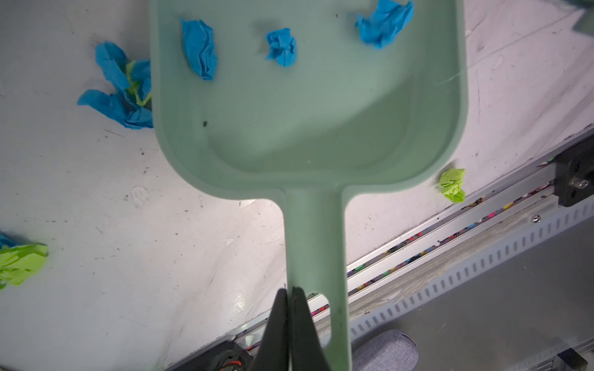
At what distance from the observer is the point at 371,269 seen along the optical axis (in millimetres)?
247

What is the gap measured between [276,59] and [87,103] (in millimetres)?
113

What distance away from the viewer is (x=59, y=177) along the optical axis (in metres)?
0.150

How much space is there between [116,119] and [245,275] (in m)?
0.164

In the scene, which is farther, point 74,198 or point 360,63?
point 74,198

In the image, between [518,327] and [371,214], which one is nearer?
[371,214]

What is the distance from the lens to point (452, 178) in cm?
19.1

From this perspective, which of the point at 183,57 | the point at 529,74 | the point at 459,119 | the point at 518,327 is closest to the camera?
the point at 459,119

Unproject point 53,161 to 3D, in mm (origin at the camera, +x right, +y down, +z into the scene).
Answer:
(-166, -14, 145)

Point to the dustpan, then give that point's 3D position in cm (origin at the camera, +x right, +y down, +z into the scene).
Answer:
(308,122), at (1.1, -3.5, 13.0)

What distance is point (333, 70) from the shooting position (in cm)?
12.9

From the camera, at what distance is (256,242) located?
0.654 ft

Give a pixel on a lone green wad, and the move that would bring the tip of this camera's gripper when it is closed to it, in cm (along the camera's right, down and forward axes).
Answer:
(452, 185), offset (14.8, -4.9, 9.6)

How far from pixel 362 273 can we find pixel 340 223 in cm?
19.0

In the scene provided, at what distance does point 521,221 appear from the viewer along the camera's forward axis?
0.247 m

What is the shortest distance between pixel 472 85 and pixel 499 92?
1.12 inches

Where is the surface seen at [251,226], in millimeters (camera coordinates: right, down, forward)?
(-36, 37, 192)

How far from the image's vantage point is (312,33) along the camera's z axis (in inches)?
4.94

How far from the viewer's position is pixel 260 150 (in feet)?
0.412
